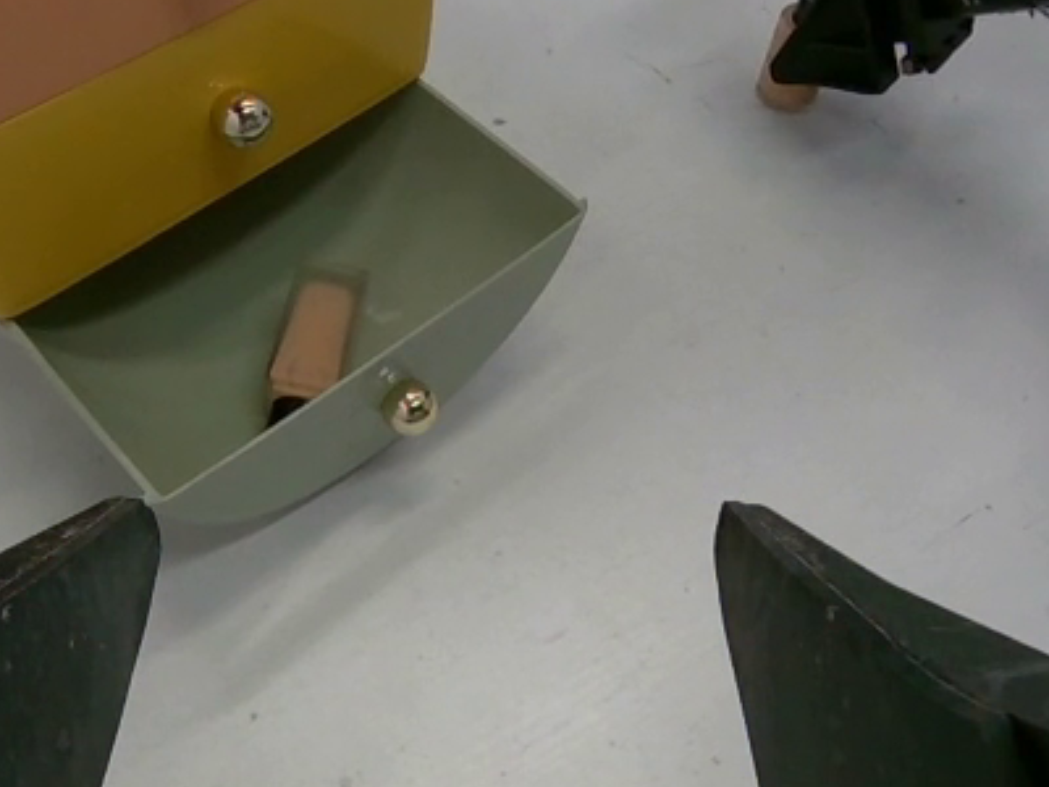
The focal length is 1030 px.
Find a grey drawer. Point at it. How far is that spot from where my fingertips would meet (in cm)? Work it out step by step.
Where the fingertips would meet: pixel (431, 525), depth ~ 14.9 cm
Grey drawer: pixel (489, 240), depth ~ 46.6 cm
Forward = object depth - fingertip depth = 46.6 - 14.9 = 31.7 cm
Right of the fingertips ~ 1.5 cm
Down from the fingertips ~ -9.3 cm
Straight-line distance = sqrt(forward**2 + right**2 + down**2) = sqrt(31.7**2 + 1.5**2 + (-9.3)**2) = 33.1 cm
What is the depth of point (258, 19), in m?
0.369
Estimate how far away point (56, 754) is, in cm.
11.7
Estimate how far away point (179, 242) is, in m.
0.483
